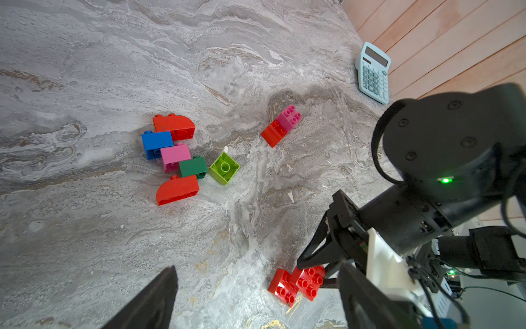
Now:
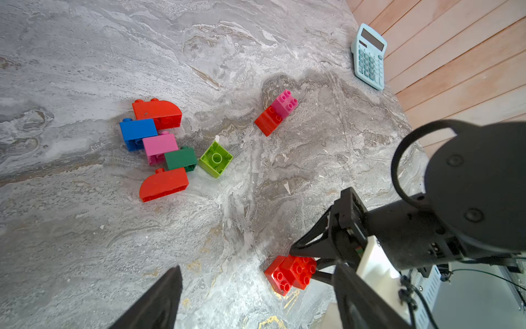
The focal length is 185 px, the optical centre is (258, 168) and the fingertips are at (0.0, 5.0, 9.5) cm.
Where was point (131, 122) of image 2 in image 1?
[151, 134]
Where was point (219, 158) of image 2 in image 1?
[227, 167]
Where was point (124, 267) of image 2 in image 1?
[139, 264]
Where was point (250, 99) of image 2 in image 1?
[257, 113]
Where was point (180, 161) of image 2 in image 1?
[192, 169]
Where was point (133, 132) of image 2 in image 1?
[152, 142]
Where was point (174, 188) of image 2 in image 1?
[186, 193]
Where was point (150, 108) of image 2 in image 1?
[168, 122]
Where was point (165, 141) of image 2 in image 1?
[179, 151]
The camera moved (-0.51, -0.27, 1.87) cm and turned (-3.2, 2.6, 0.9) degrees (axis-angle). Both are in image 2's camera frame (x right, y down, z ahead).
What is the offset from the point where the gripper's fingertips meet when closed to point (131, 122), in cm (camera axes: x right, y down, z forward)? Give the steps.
Same point in image 1: (151, 134)
Lens distortion: small
Without the rotation = (151, 134) rotated by (3.2, -2.6, -0.9) degrees = (137, 124)
Disparity in x = 137 - 131 = 6 px, too small to triangulate
Estimated depth ≈ 19.3 cm
Right of the camera ≈ -13.2 cm
Down from the camera ≈ -4.5 cm
From the fingertips = (right, down, depth) - fingertips = (-13.2, -4.5, 19.3) - (0.0, 5.0, 9.5) = (-13.2, -9.5, 9.8) cm
Between the fingers? no
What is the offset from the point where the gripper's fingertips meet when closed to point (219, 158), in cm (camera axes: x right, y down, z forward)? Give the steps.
Same point in image 1: (227, 167)
Lens distortion: small
Without the rotation = (227, 167) rotated by (3.2, -2.6, -0.9) degrees = (218, 157)
Disparity in x = 218 - 219 = -1 px, too small to triangulate
Estimated depth ≈ 23.9 cm
Right of the camera ≈ -5.0 cm
Down from the camera ≈ -1.1 cm
From the fingertips = (right, down, depth) - fingertips = (-5.0, -1.1, 23.9) - (0.0, 5.0, 9.5) = (-5.0, -6.1, 14.4) cm
Between the fingers? no
